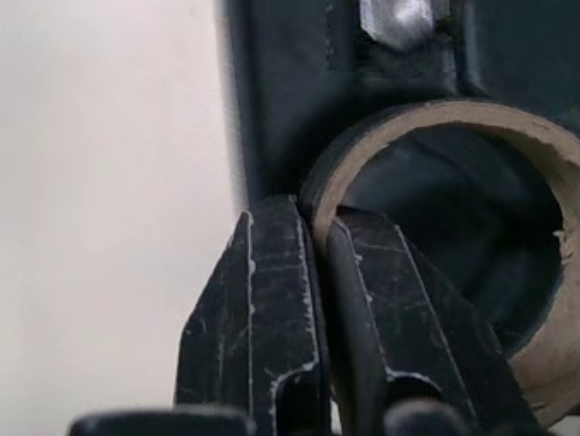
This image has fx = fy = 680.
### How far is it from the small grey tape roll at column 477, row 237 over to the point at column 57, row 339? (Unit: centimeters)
The 3D distance between the small grey tape roll at column 477, row 237 and the point at column 57, row 339 comes to 9 centimeters.

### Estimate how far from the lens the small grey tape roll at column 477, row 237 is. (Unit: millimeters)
Seen from the camera, the small grey tape roll at column 477, row 237 lies at a depth of 130 millimeters.

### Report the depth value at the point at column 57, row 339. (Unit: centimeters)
Looking through the camera, the point at column 57, row 339 is about 14 centimeters away.

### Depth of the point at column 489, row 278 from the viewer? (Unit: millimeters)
The distance from the camera to the point at column 489, row 278 is 128 millimeters.

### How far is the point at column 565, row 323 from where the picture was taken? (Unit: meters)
Looking through the camera, the point at column 565, row 323 is about 0.12 meters away.

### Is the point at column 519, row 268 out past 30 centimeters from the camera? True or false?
false

